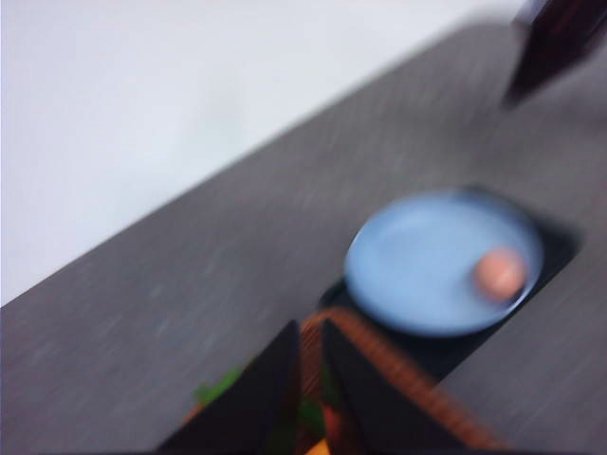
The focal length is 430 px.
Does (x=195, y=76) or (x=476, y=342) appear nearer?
(x=476, y=342)

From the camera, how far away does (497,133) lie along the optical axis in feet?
2.17

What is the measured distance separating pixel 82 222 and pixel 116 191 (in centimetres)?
7.3

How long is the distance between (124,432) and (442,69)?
2.631ft

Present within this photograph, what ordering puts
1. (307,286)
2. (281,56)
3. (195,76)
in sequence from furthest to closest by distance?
1. (281,56)
2. (195,76)
3. (307,286)

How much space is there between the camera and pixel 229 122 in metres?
0.77

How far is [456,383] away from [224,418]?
15.04 inches

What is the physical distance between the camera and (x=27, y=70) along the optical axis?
22.58 inches

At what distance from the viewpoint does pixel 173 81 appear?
2.249 ft

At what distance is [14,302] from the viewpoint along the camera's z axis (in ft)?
2.29

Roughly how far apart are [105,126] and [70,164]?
3.08 inches

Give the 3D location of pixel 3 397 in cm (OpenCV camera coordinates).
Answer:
(-40.6, 22.2, 55.8)

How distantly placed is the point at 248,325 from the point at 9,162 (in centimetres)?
41.9

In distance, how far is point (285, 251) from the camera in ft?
1.98

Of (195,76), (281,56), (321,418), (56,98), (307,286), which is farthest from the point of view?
(281,56)

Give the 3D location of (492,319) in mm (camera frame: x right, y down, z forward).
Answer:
(173, 91, 424)

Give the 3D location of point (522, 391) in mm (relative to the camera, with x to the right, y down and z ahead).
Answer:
(184, 147, 387)

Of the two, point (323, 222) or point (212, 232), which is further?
point (212, 232)

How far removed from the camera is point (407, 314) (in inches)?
18.25

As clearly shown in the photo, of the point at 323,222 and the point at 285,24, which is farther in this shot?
the point at 285,24

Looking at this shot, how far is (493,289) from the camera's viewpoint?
0.44 metres

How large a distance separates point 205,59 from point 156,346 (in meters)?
0.45

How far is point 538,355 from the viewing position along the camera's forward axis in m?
0.41
